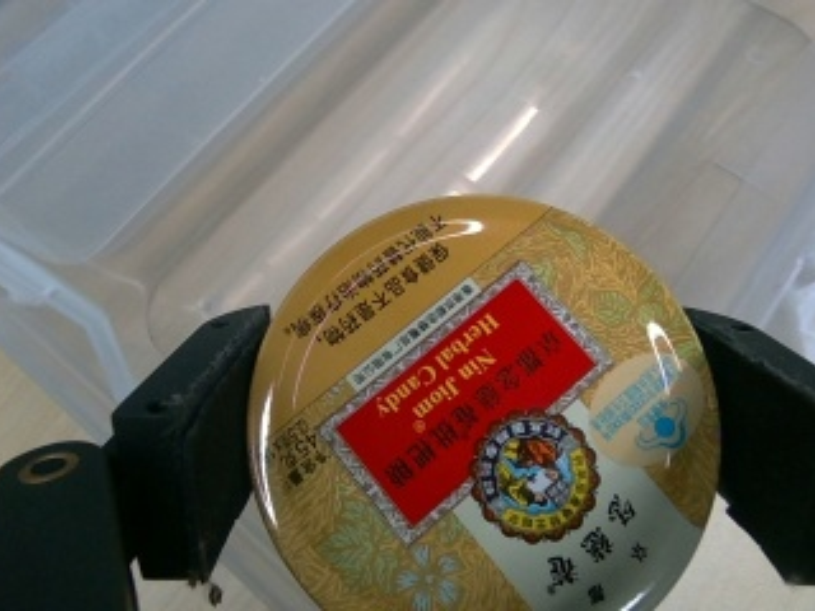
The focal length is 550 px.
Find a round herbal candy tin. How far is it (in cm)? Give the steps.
Location: (485, 416)
Edge pixels: (253, 402), (714, 402)
Size in pixels = 714 - 253 = 461 px
Actual size ≈ 6.5 cm
Distance from the camera = focal length * actual size / size in pixels = 550 * 6.5 / 461 = 7.8 cm
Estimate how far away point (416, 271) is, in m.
0.08
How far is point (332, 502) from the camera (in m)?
0.07
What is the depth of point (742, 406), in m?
0.08
